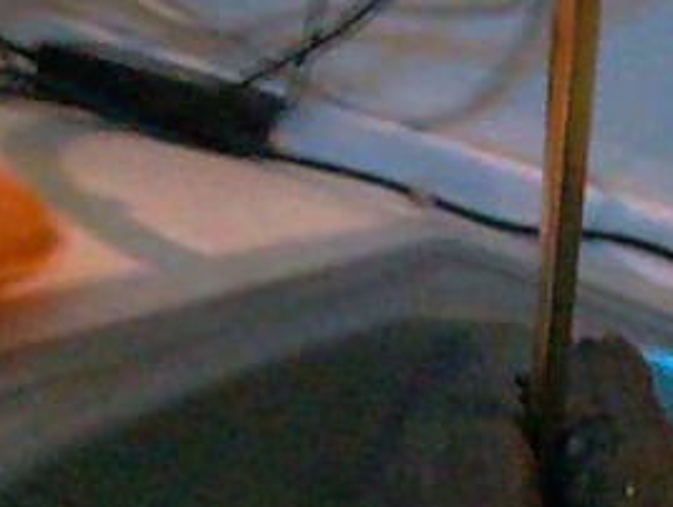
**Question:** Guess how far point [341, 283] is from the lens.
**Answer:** 401 millimeters

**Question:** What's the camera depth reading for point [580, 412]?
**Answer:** 77 millimeters

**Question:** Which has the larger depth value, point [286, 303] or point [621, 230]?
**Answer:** point [621, 230]

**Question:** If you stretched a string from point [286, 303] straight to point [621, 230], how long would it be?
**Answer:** 210 millimeters

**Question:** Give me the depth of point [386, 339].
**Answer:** 385 millimeters

